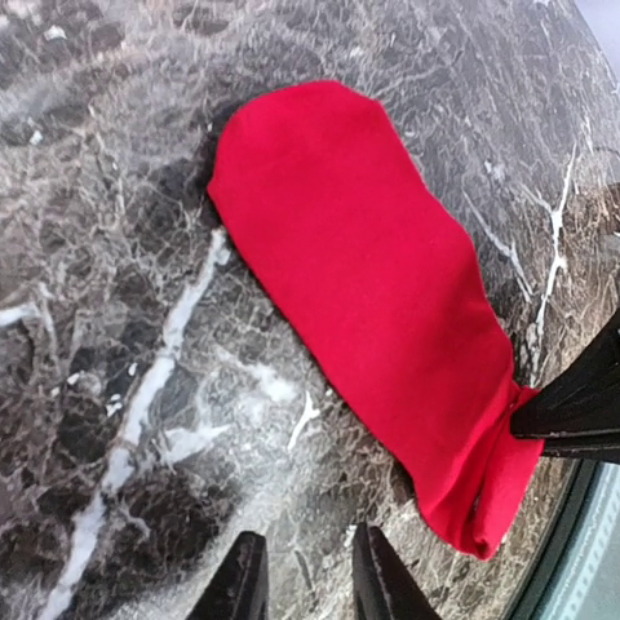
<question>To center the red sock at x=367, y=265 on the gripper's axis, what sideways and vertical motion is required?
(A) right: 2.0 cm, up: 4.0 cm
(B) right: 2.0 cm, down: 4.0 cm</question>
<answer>A</answer>
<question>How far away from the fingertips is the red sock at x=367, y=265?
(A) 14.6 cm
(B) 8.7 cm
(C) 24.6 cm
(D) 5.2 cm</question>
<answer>B</answer>
